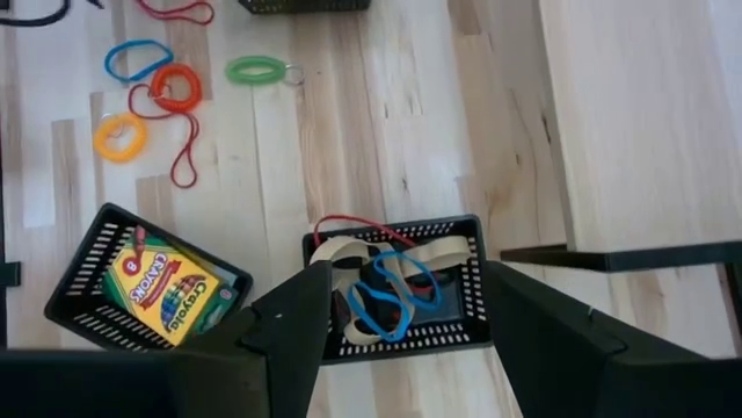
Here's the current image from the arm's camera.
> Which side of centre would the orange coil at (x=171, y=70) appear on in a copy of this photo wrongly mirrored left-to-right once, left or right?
right
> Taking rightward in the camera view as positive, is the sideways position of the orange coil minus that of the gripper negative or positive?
negative
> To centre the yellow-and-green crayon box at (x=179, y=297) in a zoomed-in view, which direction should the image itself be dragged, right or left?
right
